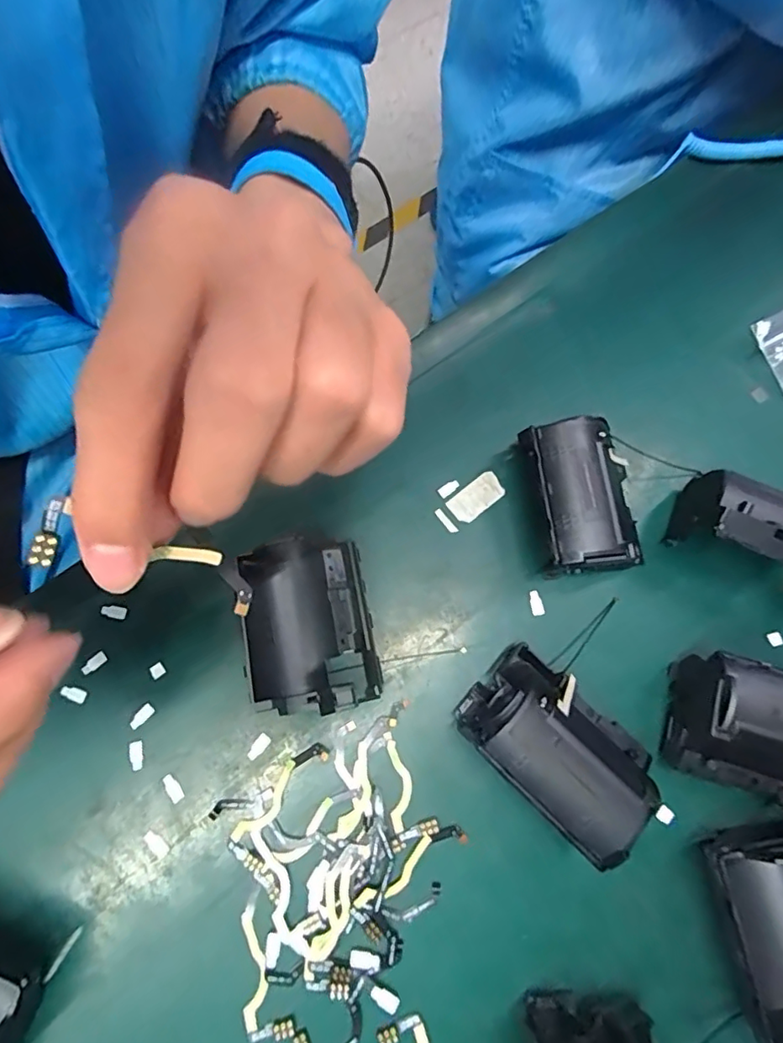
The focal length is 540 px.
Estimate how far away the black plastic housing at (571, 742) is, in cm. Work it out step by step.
Endpoints: (487, 672), (644, 829)
Real span ≈ 8.9 cm
Apparent span = √((644 − 487)² + (829 − 672)²) = 222 px
Distance = focal length × real span / apparent span = 540 × 8.9 / 222 = 21.6 cm
